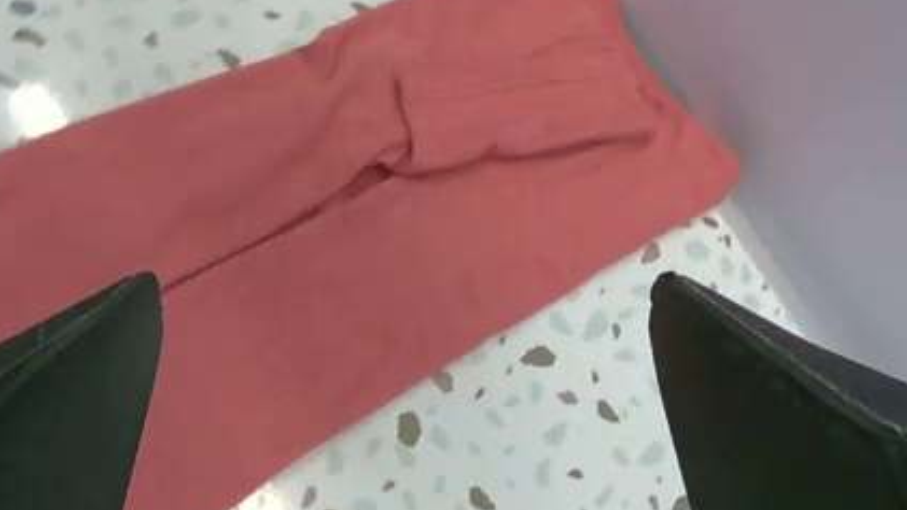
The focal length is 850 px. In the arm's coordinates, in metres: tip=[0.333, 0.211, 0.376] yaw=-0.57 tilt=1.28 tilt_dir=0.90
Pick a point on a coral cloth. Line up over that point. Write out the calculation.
Coral cloth: at (354, 205)
Going straight down, the gripper lands at: (197, 464)
Gap right in the image ≈ 0.084 m
Gap up in the image ≈ 0.164 m
Image right, in the arm's axes = (cos(yaw), sin(yaw)) = (cos(-0.57), sin(-0.57)) = (0.842, -0.540)
Image up, in the arm's axes = (-sin(yaw), cos(yaw)) = (0.540, 0.842)
Move = gap right × image right + gap up × image up = 0.084 × (0.842, -0.540) + 0.164 × (0.540, 0.842) = (0.159, 0.093) m
New position = tip + move = (0.333, 0.211) + (0.159, 0.093) = (0.492, 0.304) m
Distance to move = √(0.159² + 0.093²) = 0.184 m
Lined up before moving (within 0.02 m)? 0.184 ≥ 0.02, so no
